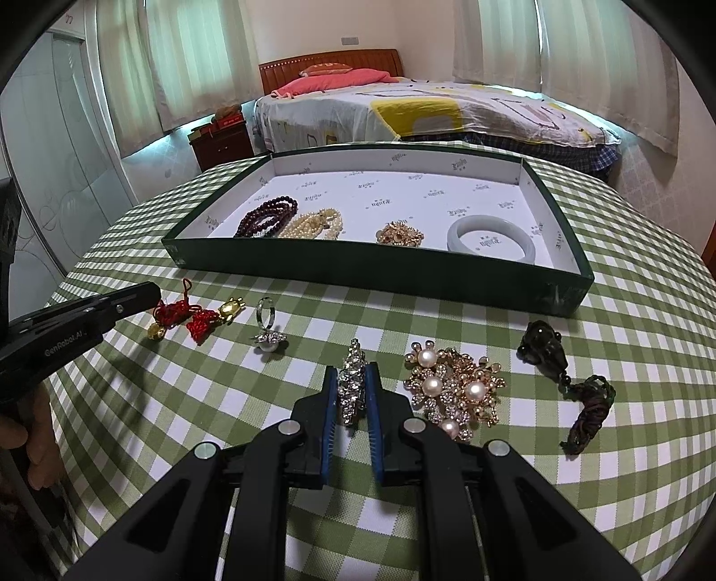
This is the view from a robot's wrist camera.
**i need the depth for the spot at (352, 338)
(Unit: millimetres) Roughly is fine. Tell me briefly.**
The camera is 151 mm from the spot at (352, 338).

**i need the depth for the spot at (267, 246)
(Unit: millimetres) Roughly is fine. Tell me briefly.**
The camera is 170 mm from the spot at (267, 246).

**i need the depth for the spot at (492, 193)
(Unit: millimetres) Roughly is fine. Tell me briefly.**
The camera is 245 mm from the spot at (492, 193).

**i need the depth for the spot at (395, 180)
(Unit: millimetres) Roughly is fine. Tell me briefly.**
The camera is 281 mm from the spot at (395, 180).

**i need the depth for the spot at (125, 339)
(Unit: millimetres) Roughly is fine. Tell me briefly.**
The camera is 177 mm from the spot at (125, 339).

